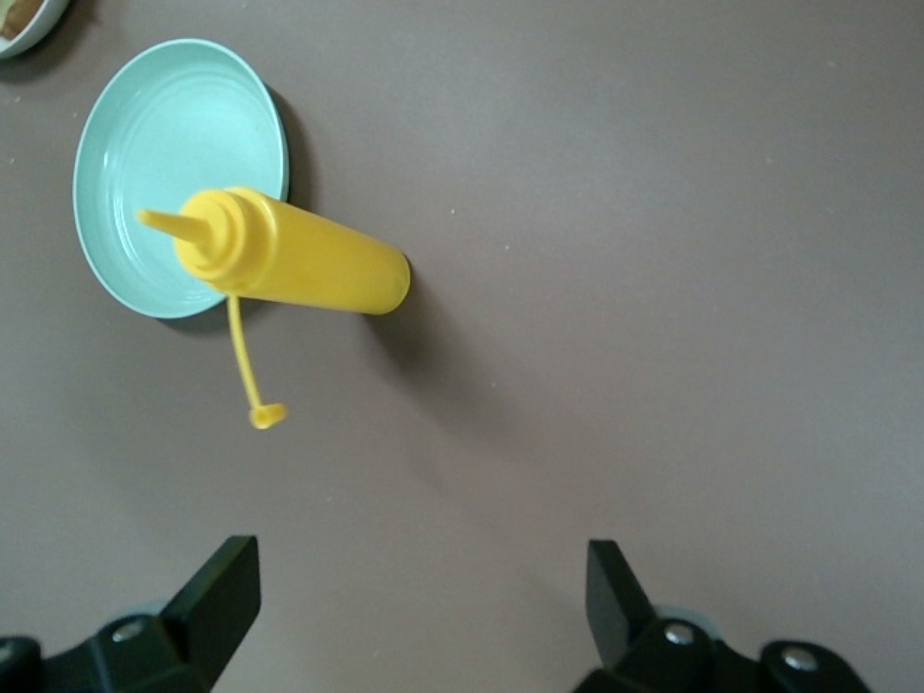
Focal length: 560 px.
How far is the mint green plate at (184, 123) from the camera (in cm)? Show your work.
True span ≈ 19.7 cm
Opposite edges: (105, 287), (244, 62)
Span in pixels = √((244 − 105)² + (287 − 62)²) = 264 px
Depth = focal length × true span ÷ span in pixels = 560 × 19.7 ÷ 264 = 41.8 cm
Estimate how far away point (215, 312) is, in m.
0.42
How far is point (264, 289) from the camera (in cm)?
25.0
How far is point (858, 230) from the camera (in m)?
0.28
